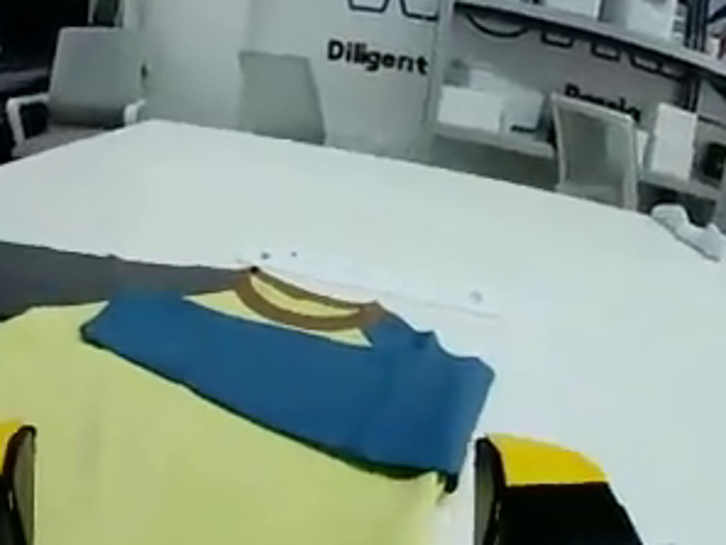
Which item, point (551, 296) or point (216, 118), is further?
point (216, 118)

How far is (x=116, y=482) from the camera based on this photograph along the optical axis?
0.239 m

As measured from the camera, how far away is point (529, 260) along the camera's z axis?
0.671 metres

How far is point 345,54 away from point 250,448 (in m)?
2.537

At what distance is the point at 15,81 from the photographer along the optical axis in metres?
1.752

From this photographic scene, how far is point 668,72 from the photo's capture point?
2.340 metres

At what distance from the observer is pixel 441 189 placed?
922mm

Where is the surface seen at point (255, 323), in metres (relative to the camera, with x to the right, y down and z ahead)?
(-0.086, 0.043, 0.416)

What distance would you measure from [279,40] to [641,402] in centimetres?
256.3

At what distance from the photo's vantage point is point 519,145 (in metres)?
2.006

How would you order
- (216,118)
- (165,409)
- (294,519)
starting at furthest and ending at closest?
1. (216,118)
2. (165,409)
3. (294,519)

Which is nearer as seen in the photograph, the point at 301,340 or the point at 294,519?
the point at 294,519

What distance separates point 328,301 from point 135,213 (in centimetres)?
28.0

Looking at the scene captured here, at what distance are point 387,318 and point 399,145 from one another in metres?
2.315

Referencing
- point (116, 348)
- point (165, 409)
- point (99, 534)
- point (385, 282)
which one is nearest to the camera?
point (99, 534)

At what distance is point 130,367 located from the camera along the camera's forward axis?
1.077 ft

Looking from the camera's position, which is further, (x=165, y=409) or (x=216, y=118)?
(x=216, y=118)

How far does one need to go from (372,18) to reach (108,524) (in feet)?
8.648

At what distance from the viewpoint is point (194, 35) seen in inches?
88.84

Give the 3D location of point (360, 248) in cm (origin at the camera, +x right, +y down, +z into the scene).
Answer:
(-0.3, -2.8, 60.8)

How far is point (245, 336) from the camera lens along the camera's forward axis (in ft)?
1.300

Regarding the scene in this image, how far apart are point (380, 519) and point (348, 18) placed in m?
2.606

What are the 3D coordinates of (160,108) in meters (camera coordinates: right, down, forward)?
(-1.020, -0.834, 2.397)
